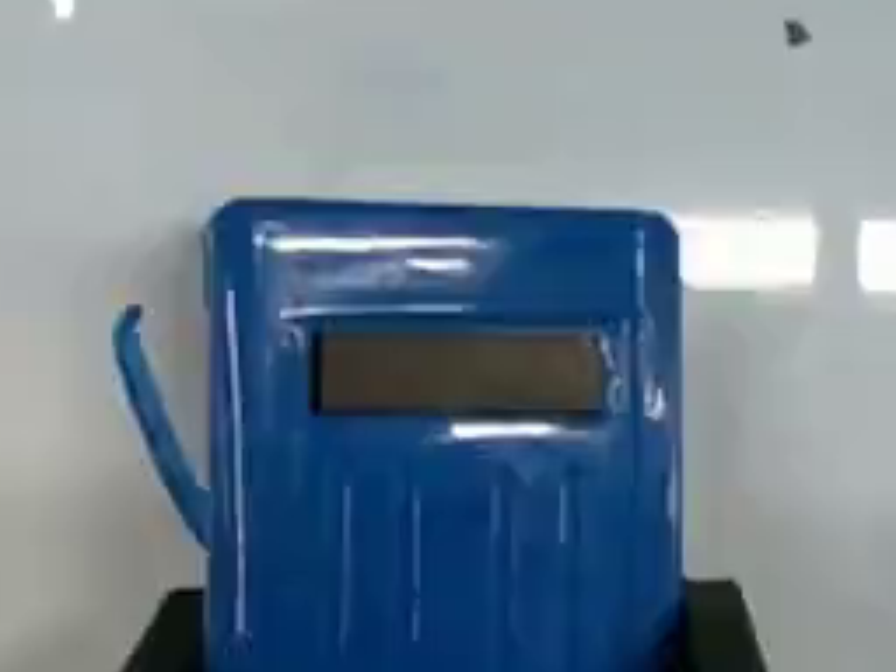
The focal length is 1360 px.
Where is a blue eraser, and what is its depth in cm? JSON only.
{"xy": [446, 498], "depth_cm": 13.6}
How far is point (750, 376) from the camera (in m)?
0.179
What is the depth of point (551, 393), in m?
0.138
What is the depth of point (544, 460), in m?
0.137
